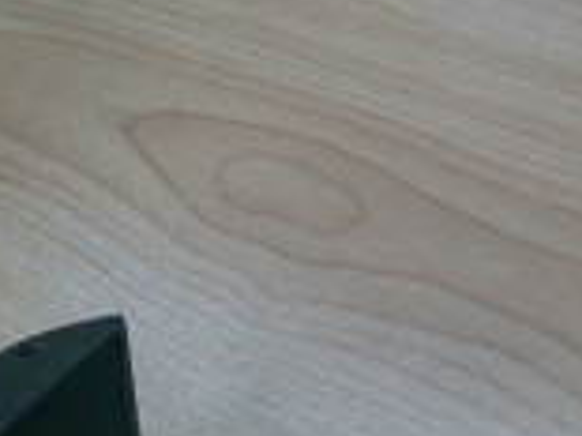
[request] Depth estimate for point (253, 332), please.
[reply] I'd say 11.2 cm.
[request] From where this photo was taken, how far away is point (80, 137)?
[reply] Depth: 14.3 cm.
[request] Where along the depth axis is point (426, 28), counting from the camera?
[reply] It's about 15.0 cm away.
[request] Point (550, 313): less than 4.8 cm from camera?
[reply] no
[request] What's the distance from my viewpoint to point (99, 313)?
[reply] The camera is 11.8 cm from point (99, 313).
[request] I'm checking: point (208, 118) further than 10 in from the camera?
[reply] no
